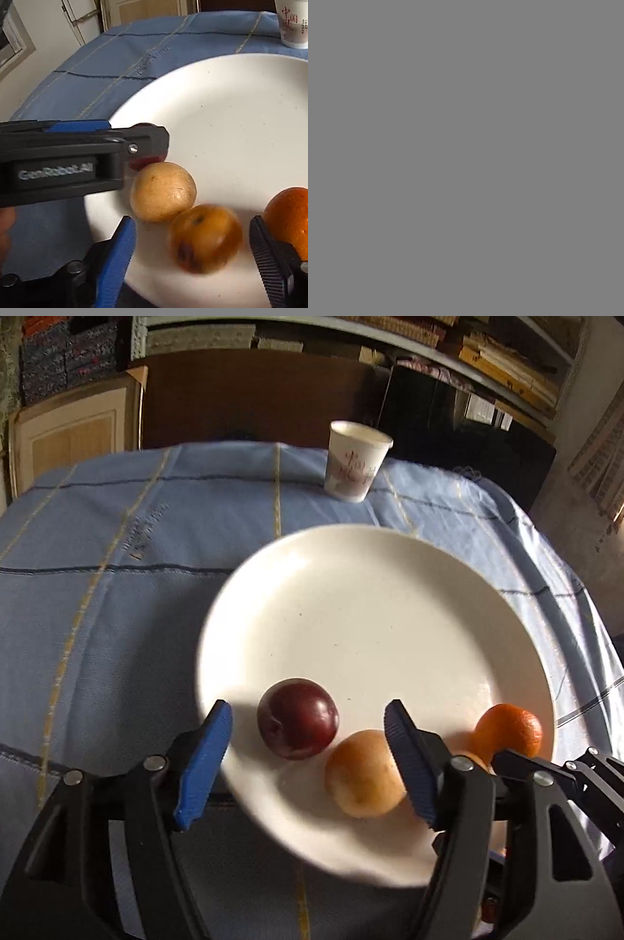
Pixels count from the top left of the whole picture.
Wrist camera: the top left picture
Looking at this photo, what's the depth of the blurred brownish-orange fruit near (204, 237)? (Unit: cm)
About 11.7 cm
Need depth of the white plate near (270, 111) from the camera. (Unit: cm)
About 21.3 cm
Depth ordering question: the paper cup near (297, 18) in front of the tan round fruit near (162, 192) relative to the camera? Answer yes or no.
No
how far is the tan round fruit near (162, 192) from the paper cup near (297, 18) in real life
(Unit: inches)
About 11.7 in
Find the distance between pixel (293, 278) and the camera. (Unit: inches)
About 2.5 in
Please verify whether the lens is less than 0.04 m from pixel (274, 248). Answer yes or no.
No
